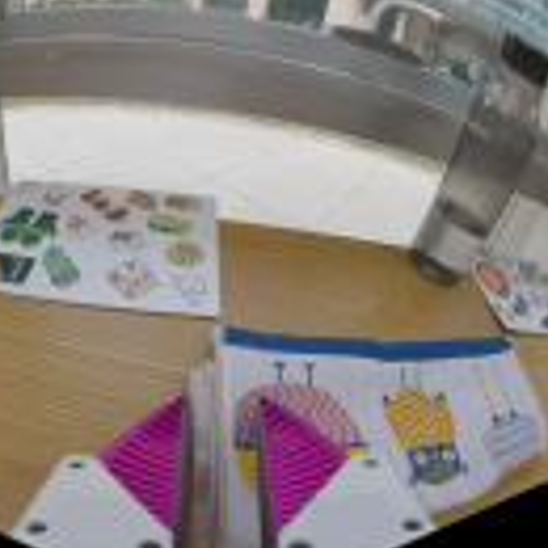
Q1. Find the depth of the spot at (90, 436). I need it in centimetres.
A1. 16.6

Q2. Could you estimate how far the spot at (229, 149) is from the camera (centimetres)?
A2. 263.8

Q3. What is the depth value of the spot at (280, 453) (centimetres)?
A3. 11.0

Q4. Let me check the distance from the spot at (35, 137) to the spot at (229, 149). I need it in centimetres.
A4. 151.1

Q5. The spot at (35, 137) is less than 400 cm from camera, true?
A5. yes

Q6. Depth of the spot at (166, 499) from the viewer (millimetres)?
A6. 80

